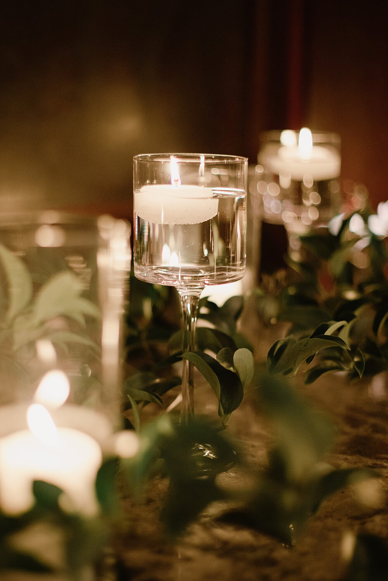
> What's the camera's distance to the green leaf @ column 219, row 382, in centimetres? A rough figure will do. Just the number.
55
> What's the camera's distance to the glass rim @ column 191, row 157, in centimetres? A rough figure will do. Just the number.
59
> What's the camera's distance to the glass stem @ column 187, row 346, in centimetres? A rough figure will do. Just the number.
60
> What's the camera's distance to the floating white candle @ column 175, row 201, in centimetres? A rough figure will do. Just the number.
56
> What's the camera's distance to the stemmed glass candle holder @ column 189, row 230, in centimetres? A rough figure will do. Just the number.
57
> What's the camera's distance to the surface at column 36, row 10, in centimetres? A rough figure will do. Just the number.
82
